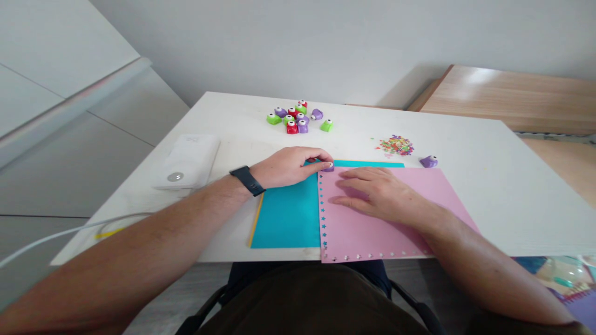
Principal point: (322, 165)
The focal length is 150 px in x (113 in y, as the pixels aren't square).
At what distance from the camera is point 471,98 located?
2.620ft

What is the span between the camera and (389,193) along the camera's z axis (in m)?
0.207

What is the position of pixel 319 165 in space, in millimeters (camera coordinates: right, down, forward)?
(-6, 1, 262)

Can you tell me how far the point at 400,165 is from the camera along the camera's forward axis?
1.130 feet

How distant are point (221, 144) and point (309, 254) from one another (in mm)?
324

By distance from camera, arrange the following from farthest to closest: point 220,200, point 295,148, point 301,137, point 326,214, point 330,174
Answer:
1. point 301,137
2. point 330,174
3. point 326,214
4. point 295,148
5. point 220,200

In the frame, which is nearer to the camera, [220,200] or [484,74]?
[220,200]

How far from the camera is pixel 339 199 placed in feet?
0.821

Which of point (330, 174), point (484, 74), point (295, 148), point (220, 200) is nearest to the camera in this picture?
point (220, 200)

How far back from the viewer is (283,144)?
0.337 m

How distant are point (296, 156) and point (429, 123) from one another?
472 millimetres

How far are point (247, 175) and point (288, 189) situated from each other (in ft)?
0.330

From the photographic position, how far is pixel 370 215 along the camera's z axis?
0.231 m

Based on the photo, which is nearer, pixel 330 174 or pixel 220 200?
pixel 220 200

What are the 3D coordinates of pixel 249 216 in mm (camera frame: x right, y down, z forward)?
(-122, 113, 241)

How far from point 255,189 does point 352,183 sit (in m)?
0.149

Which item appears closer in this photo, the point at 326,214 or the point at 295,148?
the point at 295,148

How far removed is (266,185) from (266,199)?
7.6cm

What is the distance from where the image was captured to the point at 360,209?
0.237 meters

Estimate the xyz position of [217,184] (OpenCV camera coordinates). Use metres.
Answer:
(-0.134, 0.033, 0.184)

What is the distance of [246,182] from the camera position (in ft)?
0.610

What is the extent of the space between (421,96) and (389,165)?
0.803m

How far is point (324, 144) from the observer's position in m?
0.350
